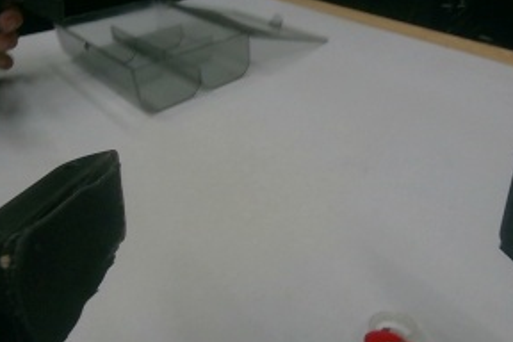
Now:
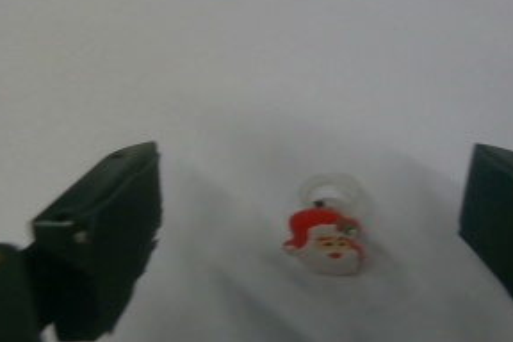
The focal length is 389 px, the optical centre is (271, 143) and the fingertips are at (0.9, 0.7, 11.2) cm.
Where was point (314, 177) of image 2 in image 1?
[379, 313]
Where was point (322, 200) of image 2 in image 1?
[387, 327]
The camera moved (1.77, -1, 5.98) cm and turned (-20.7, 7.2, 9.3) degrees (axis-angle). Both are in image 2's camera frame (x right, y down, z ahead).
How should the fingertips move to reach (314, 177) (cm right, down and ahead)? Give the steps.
Same point in image 1: (379, 313)
Lens distortion: small
Corrected for the turn = (379, 313) rotated by (20.7, -7.2, -9.3) degrees = (334, 147)
Disparity in y = 147 - 177 = -30 px
Pixels from centre = 147 - 143 = 4 px
Depth = (focal length × move down - pixels from centre × move ahead) / disparity = (389 × (-1) - 4 × 5.98) / (-30) = (-389 - 23.92) / (-30) = -412.92 / (-30) = 13.8 cm
Right of the camera = (x - centre x) × depth / focal length = (314 - 271) × 13.8 / 389 = 1.5 cm
Down from the camera = (y - centre y) × depth / focal length = (177 - 143) × 13.8 / 389 = 1.2 cm
From the fingertips = (right, down, depth) - fingertips = (1.5, 1.2, 13.8) - (0.9, 0.7, 11.2) = (0.6, 0.5, 2.6) cm
Between the fingers? no
